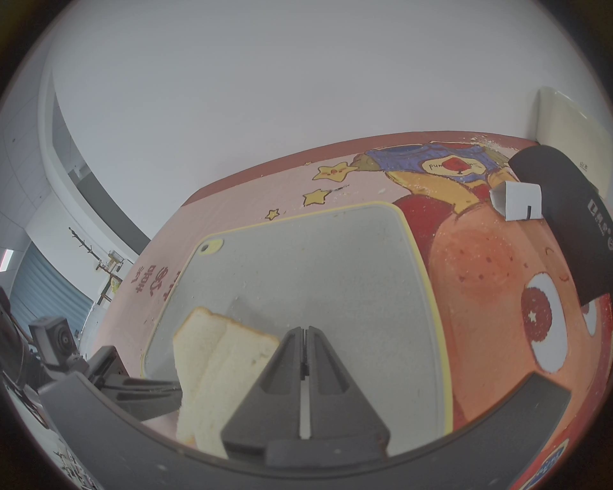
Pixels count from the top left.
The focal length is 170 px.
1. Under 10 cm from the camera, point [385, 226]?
No
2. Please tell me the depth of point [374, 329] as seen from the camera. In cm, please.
Estimated at 8.5 cm.
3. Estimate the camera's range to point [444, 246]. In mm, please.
Looks like 104 mm.
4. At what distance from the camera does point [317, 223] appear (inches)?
That's 6.4 in.
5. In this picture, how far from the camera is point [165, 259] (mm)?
Close to 245 mm.
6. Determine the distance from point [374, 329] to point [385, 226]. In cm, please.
Estimated: 8.5 cm.
